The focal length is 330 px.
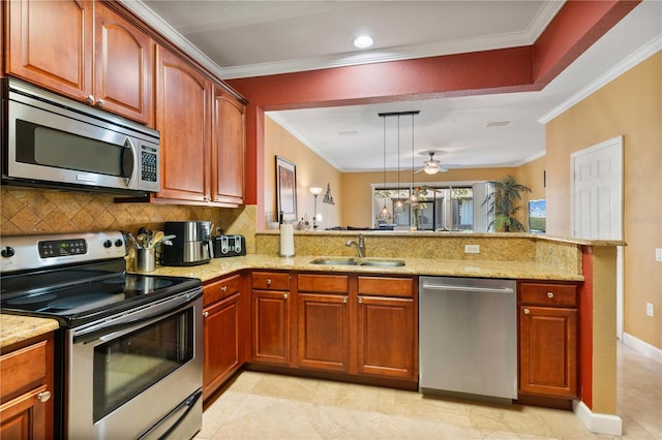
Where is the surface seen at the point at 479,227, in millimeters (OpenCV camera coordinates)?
(4134, 216, 9109)

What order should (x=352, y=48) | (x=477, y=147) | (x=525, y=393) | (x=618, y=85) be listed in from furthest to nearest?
1. (x=477, y=147)
2. (x=618, y=85)
3. (x=352, y=48)
4. (x=525, y=393)

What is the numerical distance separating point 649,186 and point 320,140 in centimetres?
439

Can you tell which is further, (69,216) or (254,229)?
(254,229)

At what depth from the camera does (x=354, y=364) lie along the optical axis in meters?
2.32

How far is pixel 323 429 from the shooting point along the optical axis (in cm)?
191

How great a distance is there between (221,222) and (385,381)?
203 cm

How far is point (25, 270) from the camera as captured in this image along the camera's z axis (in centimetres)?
151

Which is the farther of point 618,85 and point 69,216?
point 618,85

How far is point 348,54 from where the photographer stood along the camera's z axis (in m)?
2.77

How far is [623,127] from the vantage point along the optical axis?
313 centimetres

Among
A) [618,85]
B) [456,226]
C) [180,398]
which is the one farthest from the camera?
[456,226]

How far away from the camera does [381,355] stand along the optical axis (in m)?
2.28

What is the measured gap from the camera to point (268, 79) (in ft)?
9.99

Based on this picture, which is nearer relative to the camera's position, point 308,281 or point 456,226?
point 308,281

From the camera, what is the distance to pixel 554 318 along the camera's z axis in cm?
203

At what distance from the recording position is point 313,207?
6.34 meters

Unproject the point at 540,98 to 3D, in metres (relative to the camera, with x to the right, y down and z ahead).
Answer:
(2.51, -1.45, 3.91)

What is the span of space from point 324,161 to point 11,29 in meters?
6.11

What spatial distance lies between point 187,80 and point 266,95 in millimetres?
865

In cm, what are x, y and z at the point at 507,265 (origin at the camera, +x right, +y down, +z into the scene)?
(127, 33, 236)

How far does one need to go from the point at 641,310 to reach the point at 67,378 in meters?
4.18

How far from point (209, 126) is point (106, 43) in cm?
90
